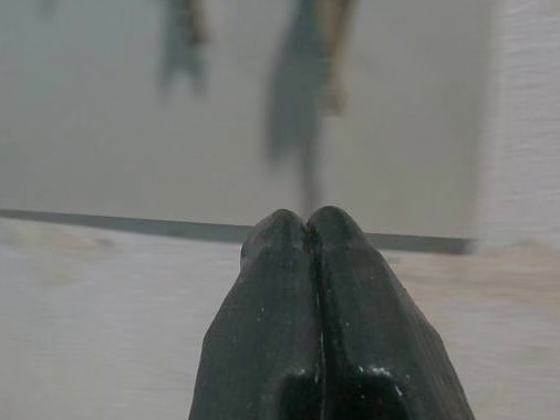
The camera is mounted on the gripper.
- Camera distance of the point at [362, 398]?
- 5.9 cm
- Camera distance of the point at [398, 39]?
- 16.5 cm
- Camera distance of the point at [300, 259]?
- 7.5 cm
